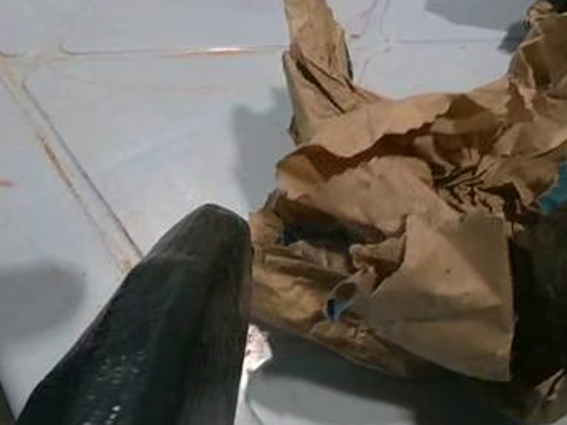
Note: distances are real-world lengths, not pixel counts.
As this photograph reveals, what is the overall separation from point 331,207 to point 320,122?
0.027 m

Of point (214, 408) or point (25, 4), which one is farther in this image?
point (25, 4)

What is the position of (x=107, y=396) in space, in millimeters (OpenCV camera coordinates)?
(-16, 17, 63)

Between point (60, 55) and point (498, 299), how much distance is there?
0.186 m

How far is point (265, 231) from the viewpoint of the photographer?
125 mm

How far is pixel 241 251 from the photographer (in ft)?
0.333

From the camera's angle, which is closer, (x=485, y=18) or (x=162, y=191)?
(x=162, y=191)

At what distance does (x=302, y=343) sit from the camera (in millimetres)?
131

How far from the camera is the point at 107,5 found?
9.93 inches

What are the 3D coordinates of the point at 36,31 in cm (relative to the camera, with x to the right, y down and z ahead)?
(-8.8, -6.5, 24.4)

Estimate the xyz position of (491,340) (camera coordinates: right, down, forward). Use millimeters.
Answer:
(30, 18, 92)

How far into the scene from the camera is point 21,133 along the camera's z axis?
0.650ft

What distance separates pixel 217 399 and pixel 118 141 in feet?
0.400

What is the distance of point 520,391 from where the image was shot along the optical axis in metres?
0.107

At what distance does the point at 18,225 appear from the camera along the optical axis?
0.170 meters

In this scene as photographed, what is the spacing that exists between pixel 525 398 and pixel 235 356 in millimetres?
49

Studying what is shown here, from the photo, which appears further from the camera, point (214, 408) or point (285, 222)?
point (285, 222)

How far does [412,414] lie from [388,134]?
50 millimetres

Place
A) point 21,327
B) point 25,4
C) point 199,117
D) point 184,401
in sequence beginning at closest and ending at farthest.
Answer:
point 184,401 < point 21,327 < point 199,117 < point 25,4

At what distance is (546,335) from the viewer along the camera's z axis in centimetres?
10.4

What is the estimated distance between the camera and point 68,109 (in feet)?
0.670

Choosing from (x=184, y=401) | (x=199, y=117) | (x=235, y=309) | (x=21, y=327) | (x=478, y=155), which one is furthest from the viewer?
(x=199, y=117)

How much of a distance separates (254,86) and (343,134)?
9.4 cm
